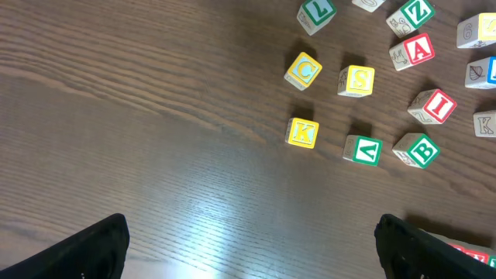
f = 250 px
[request] Imagine arms parked at each side of the frame. Which arm, right or left, would need to stretch less to reach the light-wood cube near (432, 105)?
[reply] Right
[request] If the yellowish cube near (302, 131) slid into the light-wood cube near (432, 105), which way would the light-wood cube near (432, 105) get knocked from the camera's view, right or left?
[reply] Right
